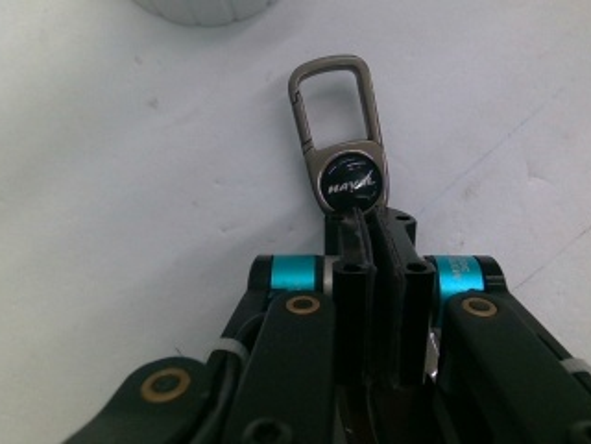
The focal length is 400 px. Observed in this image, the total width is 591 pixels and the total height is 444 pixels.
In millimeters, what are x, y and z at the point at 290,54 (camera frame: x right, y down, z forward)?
(-1, -46, 111)

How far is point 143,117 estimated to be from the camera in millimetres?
113

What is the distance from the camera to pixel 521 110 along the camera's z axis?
110mm

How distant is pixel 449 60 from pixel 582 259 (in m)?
0.070

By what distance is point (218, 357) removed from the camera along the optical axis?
0.065 meters

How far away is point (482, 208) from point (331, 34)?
2.56 inches

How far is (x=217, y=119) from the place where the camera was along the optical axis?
112mm

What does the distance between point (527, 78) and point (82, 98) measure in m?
0.125

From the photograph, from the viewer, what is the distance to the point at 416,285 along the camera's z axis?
72mm

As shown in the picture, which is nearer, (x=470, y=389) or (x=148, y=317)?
(x=470, y=389)

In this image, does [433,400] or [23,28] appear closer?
[433,400]

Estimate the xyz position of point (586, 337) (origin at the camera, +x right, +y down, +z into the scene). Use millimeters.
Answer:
(87, 34, 112)

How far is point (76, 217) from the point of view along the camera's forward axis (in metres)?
0.115

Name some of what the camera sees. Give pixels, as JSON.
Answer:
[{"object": "keychain", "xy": [342, 139]}]

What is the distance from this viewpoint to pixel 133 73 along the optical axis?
11.3 cm

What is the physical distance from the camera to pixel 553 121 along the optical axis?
4.33 inches

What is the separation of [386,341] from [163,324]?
0.218ft
